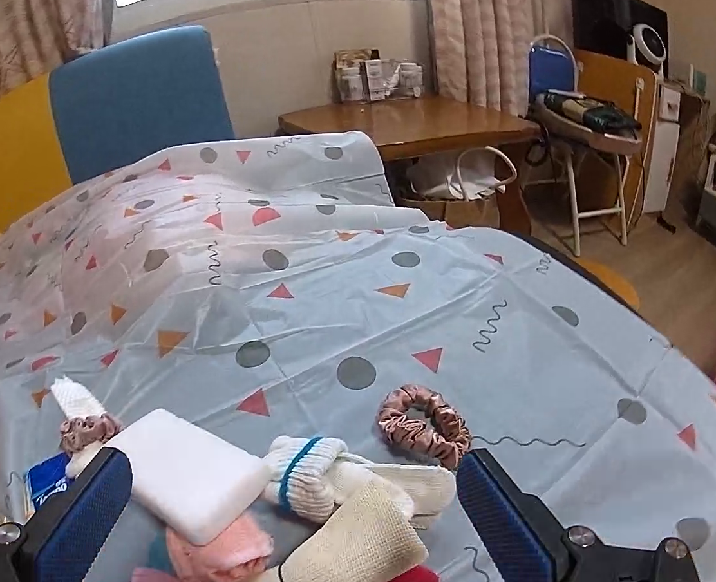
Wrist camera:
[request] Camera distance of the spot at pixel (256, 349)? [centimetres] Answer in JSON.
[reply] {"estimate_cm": 33.8}
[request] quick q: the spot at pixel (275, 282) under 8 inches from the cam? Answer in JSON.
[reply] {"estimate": false}
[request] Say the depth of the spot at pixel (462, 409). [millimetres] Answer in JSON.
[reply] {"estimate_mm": 281}
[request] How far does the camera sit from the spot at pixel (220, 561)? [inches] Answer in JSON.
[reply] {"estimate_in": 5.9}
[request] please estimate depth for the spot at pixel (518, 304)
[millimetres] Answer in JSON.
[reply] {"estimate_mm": 367}
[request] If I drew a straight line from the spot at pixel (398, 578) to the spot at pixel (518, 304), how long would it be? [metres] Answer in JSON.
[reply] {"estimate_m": 0.279}
